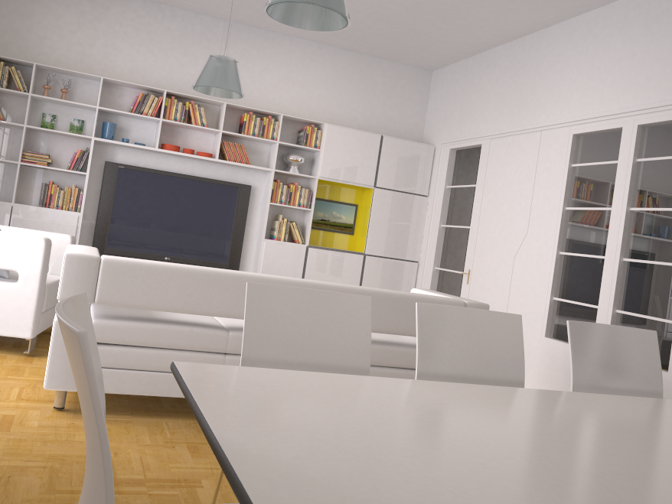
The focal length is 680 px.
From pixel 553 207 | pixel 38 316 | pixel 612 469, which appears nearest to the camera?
pixel 612 469

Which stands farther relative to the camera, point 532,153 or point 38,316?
point 532,153

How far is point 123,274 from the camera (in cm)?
363

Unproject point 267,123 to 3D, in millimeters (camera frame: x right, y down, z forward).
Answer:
(-794, -1490, 7796)

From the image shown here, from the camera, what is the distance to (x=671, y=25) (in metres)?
5.20

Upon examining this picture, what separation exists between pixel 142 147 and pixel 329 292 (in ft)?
17.6

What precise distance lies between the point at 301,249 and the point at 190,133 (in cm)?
186

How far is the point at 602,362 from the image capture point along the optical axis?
113 inches

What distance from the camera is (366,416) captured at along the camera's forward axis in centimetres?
158

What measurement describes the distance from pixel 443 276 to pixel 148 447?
568 cm

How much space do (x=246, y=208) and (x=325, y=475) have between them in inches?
272

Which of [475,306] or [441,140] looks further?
[441,140]

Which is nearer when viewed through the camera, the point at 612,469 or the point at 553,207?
the point at 612,469

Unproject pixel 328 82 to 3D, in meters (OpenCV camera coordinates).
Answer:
(-0.09, -2.10, 8.36)

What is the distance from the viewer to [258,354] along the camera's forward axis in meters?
2.31

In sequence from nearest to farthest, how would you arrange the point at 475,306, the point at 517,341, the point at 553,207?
the point at 517,341
the point at 475,306
the point at 553,207

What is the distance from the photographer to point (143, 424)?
363 cm

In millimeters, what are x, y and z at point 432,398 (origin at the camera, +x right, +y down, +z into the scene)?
(262, 401, 1879)

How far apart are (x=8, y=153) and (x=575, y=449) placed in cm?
697

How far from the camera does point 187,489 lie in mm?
2845

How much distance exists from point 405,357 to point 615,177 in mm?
2646

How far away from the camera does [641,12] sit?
18.1 feet

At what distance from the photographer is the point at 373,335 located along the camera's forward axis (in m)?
4.55
